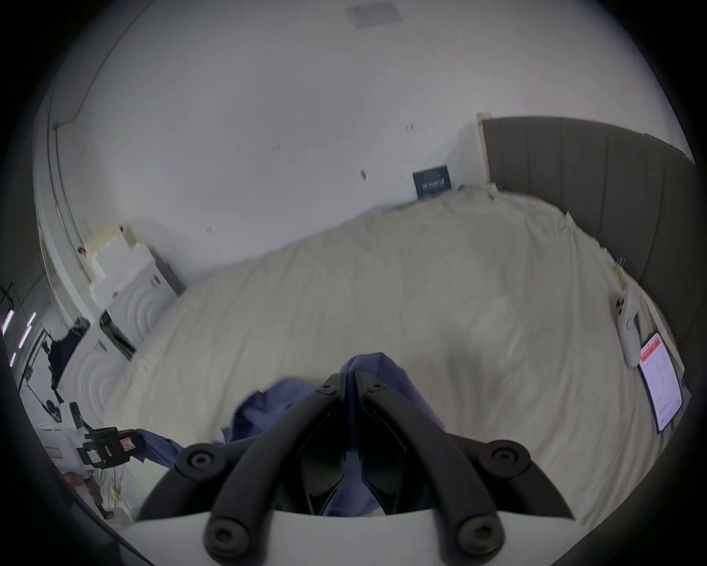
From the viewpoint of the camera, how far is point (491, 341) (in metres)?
0.272

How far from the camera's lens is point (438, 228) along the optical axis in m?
0.576

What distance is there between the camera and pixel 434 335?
12.83 inches

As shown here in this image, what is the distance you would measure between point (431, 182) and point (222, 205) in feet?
3.709

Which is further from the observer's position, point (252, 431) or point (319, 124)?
point (319, 124)

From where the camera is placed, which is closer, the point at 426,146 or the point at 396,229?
the point at 396,229

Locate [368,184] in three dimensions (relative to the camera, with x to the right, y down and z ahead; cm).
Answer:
(7.0, -47.3, 92.3)

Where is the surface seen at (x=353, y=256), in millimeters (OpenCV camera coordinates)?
(-2, -83, 633)

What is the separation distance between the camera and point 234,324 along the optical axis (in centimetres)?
57.8

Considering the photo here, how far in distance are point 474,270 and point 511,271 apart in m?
0.081

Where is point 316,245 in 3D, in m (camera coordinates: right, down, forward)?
(-0.150, -0.154, 0.829)

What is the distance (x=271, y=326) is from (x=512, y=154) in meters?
0.953

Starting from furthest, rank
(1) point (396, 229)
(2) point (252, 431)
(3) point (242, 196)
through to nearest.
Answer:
1. (3) point (242, 196)
2. (1) point (396, 229)
3. (2) point (252, 431)

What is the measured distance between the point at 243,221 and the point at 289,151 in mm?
474

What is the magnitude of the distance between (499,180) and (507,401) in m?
0.836

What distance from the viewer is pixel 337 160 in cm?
86.0

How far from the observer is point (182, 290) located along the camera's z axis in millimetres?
1363

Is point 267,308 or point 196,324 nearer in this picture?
point 267,308

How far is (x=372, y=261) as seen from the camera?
569mm

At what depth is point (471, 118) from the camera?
67.5cm

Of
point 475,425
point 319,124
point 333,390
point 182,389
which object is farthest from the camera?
point 319,124

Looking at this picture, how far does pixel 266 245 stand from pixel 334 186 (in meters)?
0.523

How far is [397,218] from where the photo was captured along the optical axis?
75.6cm
